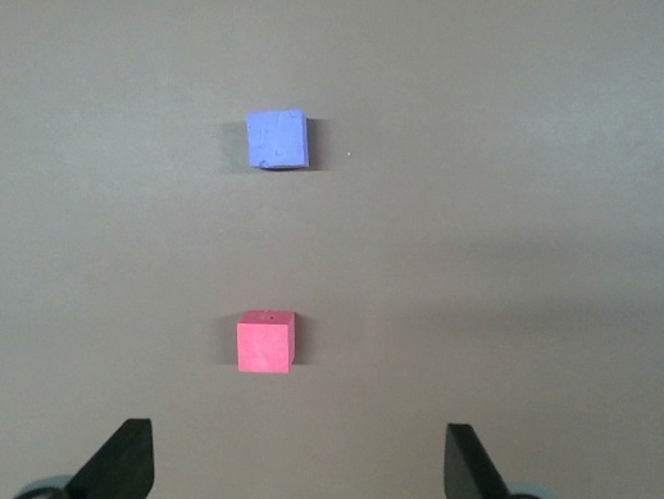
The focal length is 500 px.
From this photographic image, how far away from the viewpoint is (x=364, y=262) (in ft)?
2.019

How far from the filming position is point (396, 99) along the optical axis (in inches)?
23.28

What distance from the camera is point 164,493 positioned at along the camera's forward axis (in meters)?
0.665

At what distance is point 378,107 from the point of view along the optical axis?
0.593 meters

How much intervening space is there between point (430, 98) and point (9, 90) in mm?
512

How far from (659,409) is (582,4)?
1.646 ft

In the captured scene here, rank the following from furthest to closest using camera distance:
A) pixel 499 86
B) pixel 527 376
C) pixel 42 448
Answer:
pixel 42 448 → pixel 527 376 → pixel 499 86

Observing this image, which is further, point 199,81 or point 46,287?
point 46,287

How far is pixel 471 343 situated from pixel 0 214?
0.618m

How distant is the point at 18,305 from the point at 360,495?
20.30 inches

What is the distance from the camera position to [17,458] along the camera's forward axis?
66.8 cm

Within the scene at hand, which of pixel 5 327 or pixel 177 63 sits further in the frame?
pixel 5 327

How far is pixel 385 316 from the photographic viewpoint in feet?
2.040

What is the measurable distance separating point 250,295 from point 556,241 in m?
0.382

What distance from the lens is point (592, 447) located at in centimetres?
62.9

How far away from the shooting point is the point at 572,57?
576 mm

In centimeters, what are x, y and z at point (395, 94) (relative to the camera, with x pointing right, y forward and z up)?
(7.5, 59.1, 18.3)

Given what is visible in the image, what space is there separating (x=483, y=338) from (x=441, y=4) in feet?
1.313

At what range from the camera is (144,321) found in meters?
0.637

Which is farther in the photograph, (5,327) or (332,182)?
(5,327)

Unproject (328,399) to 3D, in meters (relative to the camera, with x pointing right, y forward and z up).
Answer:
(-0.004, 0.638, -0.194)

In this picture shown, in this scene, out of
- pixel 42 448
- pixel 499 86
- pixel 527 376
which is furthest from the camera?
pixel 42 448

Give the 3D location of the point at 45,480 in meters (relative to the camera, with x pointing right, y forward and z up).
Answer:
(-0.395, 0.669, -0.318)
